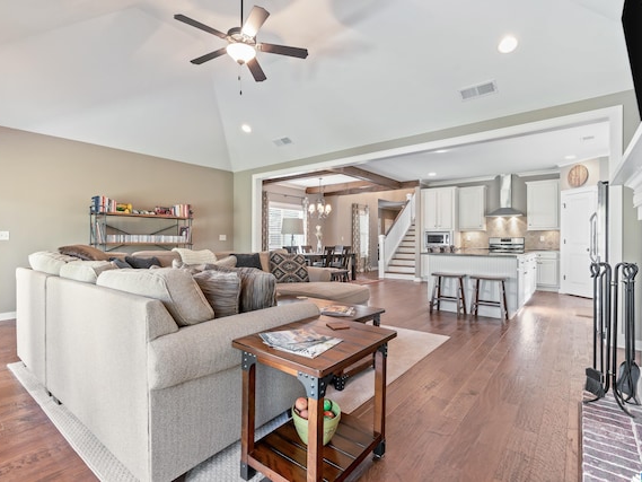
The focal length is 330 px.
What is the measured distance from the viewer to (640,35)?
272 centimetres

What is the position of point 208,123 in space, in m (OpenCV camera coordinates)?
(-2.06, -2.13, 5.98)

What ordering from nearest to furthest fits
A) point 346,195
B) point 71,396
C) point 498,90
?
point 71,396
point 498,90
point 346,195

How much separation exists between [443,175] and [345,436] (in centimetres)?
778

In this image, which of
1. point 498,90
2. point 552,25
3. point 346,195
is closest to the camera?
point 552,25

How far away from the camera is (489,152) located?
249 inches

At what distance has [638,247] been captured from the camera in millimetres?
3539

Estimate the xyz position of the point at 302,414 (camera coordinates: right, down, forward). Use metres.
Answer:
(-0.08, 0.78, 1.49)

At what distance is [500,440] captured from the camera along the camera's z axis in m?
1.89

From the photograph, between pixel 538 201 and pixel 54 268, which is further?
pixel 538 201

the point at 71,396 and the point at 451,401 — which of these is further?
the point at 451,401

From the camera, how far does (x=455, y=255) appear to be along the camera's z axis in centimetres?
531

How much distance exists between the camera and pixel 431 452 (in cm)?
177

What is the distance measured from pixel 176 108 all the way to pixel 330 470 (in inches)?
221

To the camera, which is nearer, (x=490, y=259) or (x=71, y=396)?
(x=71, y=396)

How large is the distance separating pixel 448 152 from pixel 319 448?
6127 mm

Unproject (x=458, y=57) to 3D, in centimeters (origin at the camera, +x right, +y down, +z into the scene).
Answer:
(149, -201, 370)

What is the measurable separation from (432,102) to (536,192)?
4854 mm

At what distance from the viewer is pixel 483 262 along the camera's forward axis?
5.10 m

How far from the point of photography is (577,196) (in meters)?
6.81

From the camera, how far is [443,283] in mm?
5421

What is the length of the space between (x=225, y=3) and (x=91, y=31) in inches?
65.0

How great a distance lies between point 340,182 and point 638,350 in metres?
7.15
